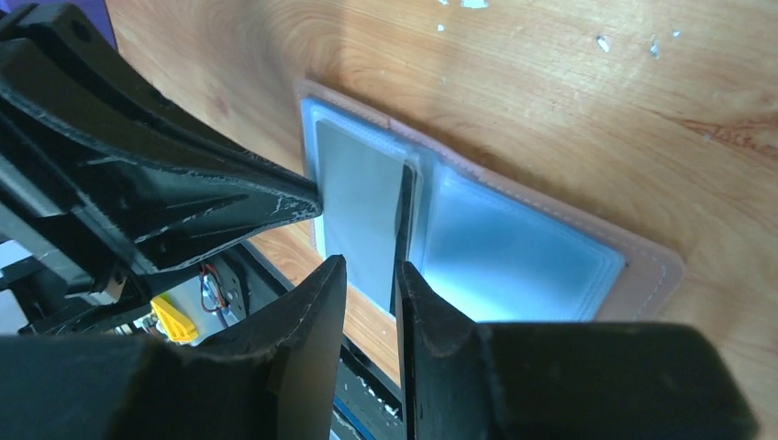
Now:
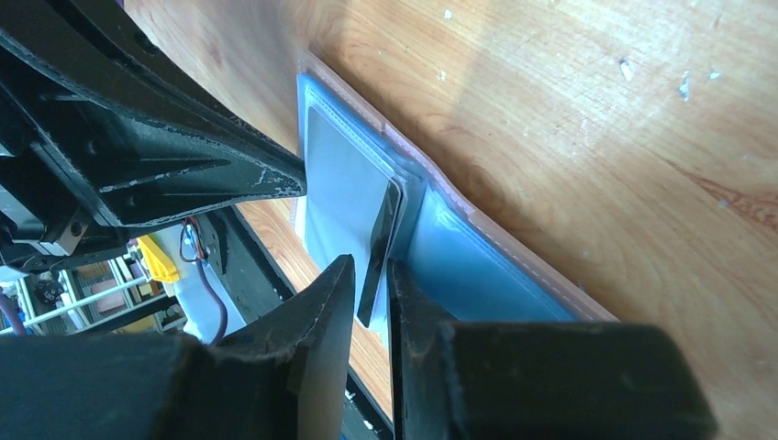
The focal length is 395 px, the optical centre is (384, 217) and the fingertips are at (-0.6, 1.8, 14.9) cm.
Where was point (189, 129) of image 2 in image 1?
[209, 171]
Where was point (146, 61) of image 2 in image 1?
[164, 113]
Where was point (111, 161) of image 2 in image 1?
[142, 213]
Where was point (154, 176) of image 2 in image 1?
[182, 220]
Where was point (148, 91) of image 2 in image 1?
[168, 143]
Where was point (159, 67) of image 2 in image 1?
[175, 117]
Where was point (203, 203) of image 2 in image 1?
[227, 239]
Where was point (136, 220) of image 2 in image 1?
[169, 264]
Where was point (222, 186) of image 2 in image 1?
[242, 220]
